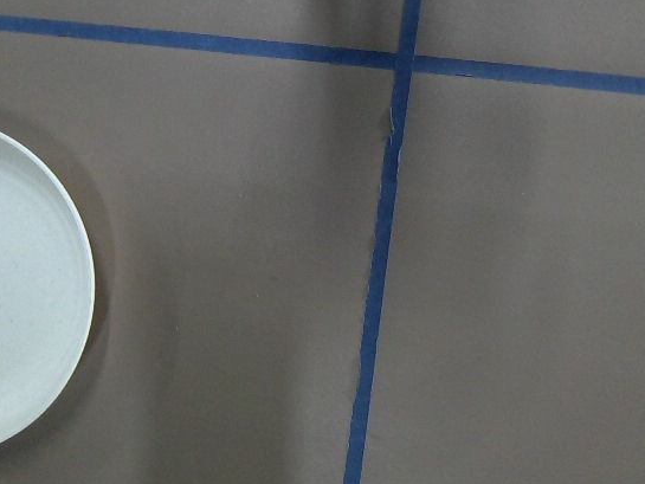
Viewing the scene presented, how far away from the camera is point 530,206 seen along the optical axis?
32.4cm

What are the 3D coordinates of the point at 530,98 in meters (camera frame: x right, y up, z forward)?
(0.122, 0.084, 0.322)

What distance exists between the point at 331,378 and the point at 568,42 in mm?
243

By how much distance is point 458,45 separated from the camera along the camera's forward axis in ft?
1.063

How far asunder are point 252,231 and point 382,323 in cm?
9.7

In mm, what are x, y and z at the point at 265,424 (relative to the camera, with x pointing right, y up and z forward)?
(-35, -112, 337)

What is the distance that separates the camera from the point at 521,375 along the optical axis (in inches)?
12.88

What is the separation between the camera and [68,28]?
0.338 metres

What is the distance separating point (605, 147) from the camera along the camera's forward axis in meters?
0.321

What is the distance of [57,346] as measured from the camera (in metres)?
0.334

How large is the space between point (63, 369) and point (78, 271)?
0.060 meters

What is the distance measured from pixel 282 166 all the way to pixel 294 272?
0.065 meters

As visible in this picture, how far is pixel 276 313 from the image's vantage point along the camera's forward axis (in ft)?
1.098

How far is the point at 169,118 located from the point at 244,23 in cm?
7.4

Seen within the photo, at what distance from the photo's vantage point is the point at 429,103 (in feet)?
1.069

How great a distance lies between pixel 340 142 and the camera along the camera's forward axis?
33.0 cm

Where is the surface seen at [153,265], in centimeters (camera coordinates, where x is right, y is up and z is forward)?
(-10.5, -1.5, 34.0)

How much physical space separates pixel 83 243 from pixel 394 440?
0.729ft
